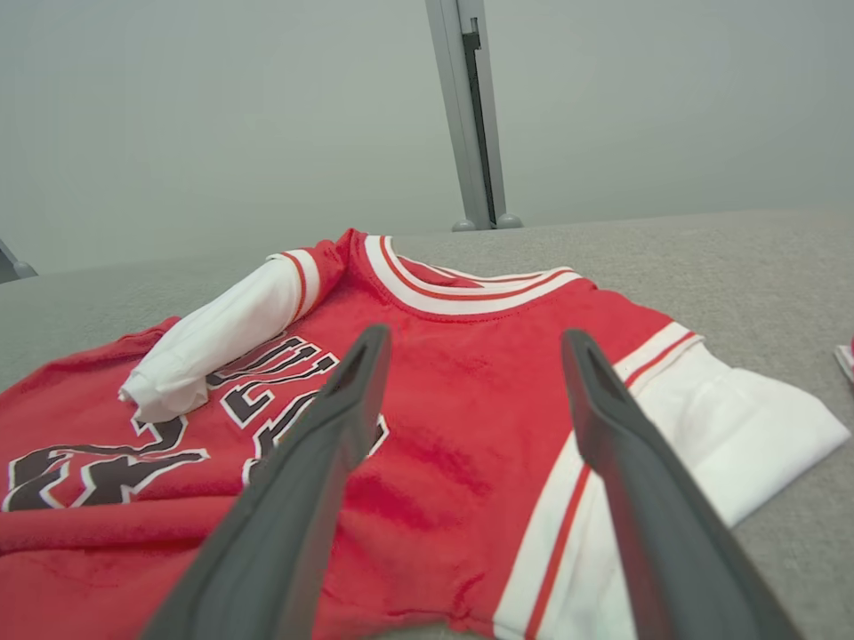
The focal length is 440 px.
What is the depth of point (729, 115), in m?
0.540
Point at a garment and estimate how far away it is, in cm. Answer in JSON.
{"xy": [477, 549], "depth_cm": 14.8}
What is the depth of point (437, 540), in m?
0.152
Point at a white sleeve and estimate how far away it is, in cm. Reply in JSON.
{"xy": [247, 314], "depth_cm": 24.4}
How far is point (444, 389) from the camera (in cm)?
21.3
